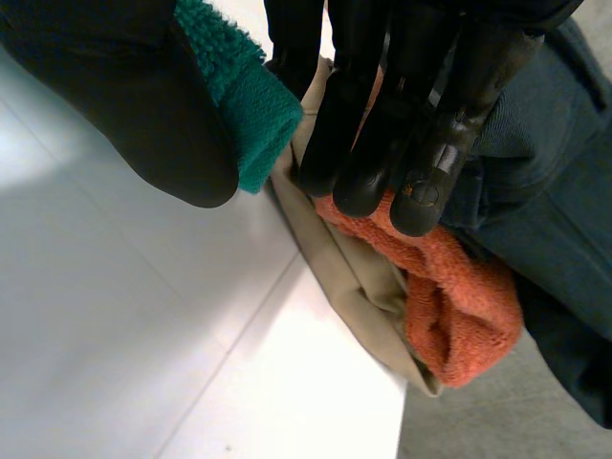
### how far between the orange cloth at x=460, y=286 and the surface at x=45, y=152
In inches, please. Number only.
7.8

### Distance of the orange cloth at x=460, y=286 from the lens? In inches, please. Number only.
7.7

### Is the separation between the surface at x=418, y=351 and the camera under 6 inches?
No

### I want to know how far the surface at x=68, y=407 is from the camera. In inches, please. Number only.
4.7

